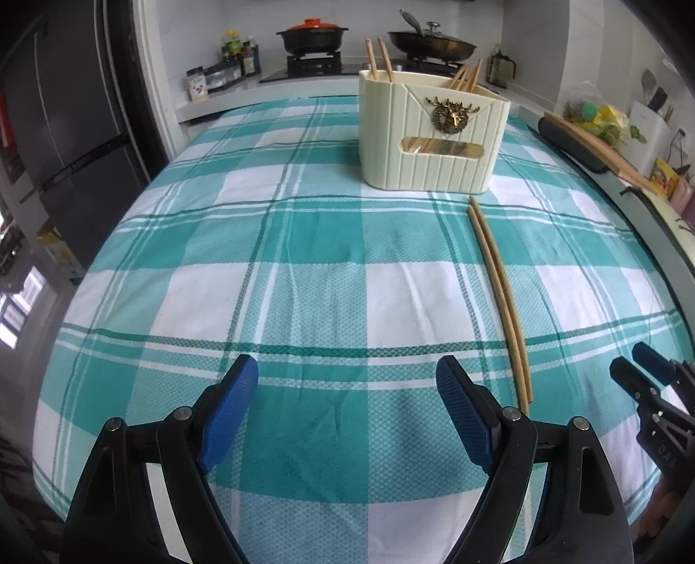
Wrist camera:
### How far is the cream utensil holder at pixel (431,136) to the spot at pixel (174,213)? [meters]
It's about 0.31 meters.

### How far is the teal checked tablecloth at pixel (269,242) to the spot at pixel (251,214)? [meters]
It's about 0.06 meters.

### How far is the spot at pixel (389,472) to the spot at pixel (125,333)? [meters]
It's about 0.23 meters.

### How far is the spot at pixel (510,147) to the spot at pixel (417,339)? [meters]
It's about 0.47 meters.

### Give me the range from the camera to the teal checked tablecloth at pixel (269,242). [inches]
It's 9 inches away.

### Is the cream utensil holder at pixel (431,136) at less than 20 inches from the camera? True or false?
true

